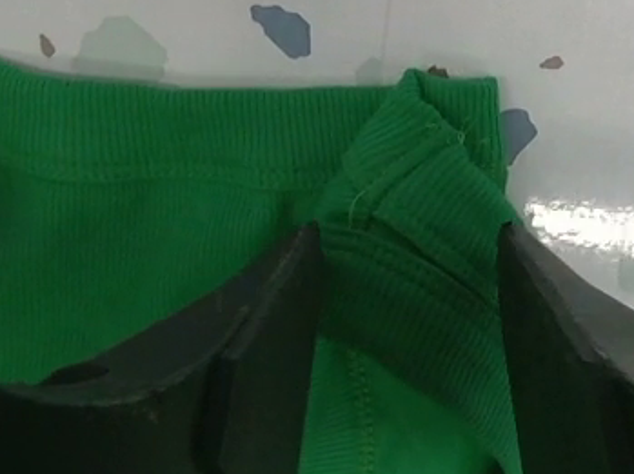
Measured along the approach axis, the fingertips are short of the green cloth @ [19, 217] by 1.3 cm.
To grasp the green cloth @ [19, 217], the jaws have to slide left.
